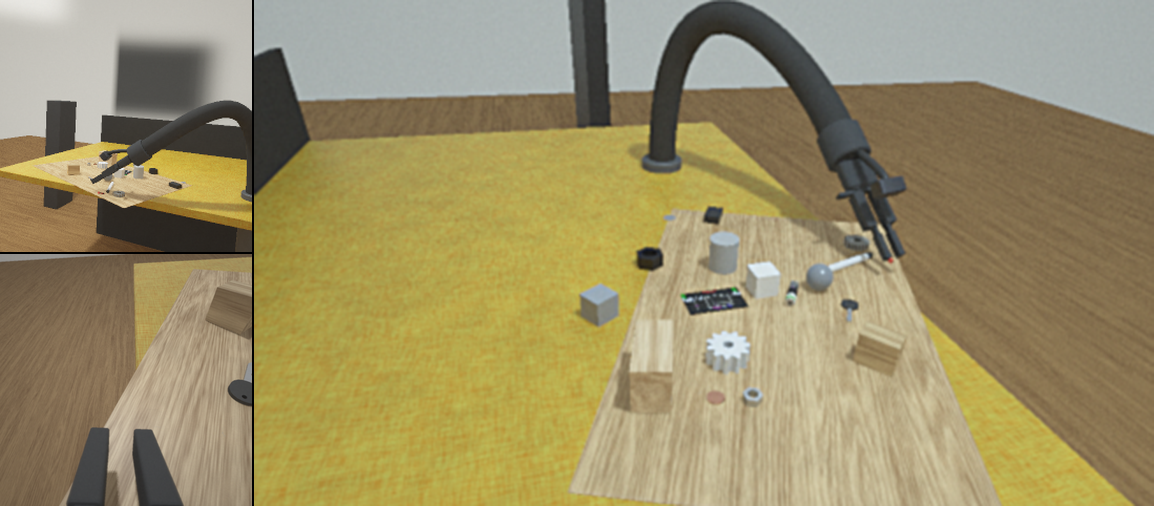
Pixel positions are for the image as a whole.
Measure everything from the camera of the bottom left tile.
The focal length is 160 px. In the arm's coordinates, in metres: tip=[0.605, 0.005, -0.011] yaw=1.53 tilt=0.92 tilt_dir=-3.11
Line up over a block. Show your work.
Block: at (234, 306)
Where the gripper would land, going straight down: (123, 458)
Gap right in the image ≈ 0.131 m
Gap up in the image ≈ 0.157 m
Image right, in the arm's axes = (cos(yaw), sin(yaw)) = (cos(1.53), sin(1.53)) = (0.041, 0.999)
Image up, in the arm's axes = (-sin(yaw), cos(yaw)) = (-0.999, 0.041)
Move = gap right * image right + gap up * image up = 0.131 * (0.041, 0.999) + 0.157 * (-0.999, 0.041) = (-0.151, 0.137) m
Target = tip + move = (0.605, 0.005) + (-0.151, 0.137) = (0.454, 0.142) m
Distance to move = sqrt((-0.151)^2 + 0.137^2) = 0.204 m
Already lined up (within 0.02 m)? 0.204 >= 0.02, so no
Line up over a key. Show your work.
Key: at (245, 388)
Where the gripper would land, going straight down: (123, 458)
Gap right in the image ≈ 0.106 m
Gap up in the image ≈ 0.056 m
Image right, in the arm's axes = (cos(yaw), sin(yaw)) = (cos(1.53), sin(1.53)) = (0.041, 0.999)
Image up, in the arm's axes = (-sin(yaw), cos(yaw)) = (-0.999, 0.041)
Move = gap right * image right + gap up * image up = 0.106 * (0.041, 0.999) + 0.056 * (-0.999, 0.041) = (-0.052, 0.108) m
Target = tip + move = (0.605, 0.005) + (-0.052, 0.108) = (0.553, 0.113) m
Distance to move = sqrt((-0.052)^2 + 0.108^2) = 0.120 m
Already lined up (within 0.02 m)? 0.120 >= 0.02, so no
